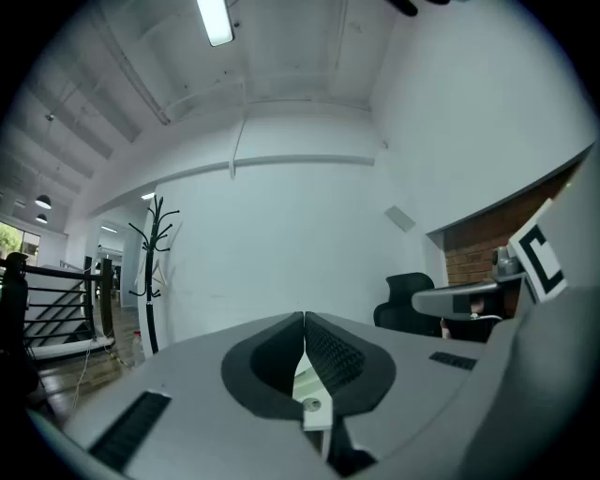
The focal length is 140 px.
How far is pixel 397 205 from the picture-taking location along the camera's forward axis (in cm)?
87.9

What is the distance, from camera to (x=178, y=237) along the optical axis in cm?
98.4

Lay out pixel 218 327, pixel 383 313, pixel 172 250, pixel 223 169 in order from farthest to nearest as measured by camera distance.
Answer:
pixel 223 169 → pixel 172 250 → pixel 218 327 → pixel 383 313

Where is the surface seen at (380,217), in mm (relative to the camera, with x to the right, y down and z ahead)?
(598, -175, 1003)

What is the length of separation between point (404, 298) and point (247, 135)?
1825mm

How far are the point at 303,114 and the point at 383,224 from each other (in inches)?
54.66

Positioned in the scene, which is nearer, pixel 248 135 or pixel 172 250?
pixel 172 250

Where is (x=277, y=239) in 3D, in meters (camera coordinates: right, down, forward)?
(-0.173, -0.008, 0.969)

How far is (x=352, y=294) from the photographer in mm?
878

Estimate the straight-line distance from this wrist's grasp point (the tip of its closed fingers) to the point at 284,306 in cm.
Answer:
85.1

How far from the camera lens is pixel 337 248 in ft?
3.117

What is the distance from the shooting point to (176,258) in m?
0.943

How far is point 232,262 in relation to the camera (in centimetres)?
93.3

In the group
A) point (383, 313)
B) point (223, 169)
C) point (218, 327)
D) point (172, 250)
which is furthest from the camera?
point (223, 169)

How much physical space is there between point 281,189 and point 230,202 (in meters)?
0.426

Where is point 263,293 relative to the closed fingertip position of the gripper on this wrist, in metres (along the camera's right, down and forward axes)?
(-0.259, 0.297, 0.774)

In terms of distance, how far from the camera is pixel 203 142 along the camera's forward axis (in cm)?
117.9

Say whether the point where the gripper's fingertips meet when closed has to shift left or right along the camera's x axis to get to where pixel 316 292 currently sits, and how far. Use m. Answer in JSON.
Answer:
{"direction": "right", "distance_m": 0.084}

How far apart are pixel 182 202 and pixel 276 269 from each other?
1088 millimetres

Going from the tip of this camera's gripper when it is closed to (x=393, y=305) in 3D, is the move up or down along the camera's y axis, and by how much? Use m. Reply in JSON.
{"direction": "down", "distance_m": 0.305}

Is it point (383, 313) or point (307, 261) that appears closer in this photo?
point (383, 313)

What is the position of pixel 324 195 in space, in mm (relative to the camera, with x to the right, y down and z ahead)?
(173, -346, 1045)

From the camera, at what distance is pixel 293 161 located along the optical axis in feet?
3.688

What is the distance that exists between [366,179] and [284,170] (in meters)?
0.689

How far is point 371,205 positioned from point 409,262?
1.719ft

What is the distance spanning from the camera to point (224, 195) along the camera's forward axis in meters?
1.061
